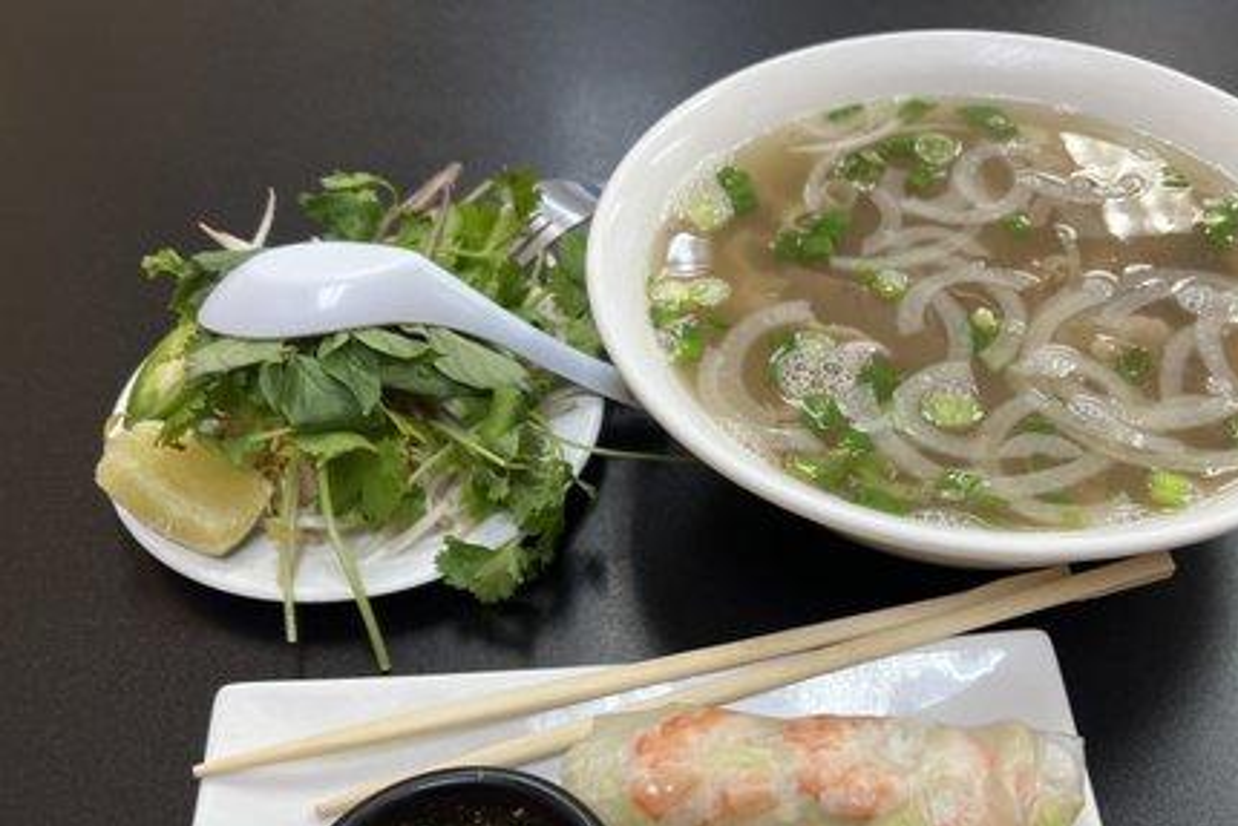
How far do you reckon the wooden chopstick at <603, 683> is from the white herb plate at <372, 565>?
0.073 m
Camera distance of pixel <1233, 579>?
0.479 m
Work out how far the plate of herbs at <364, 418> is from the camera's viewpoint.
0.464 m
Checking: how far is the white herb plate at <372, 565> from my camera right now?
0.458 m
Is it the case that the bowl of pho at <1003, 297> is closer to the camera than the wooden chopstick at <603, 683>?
nope
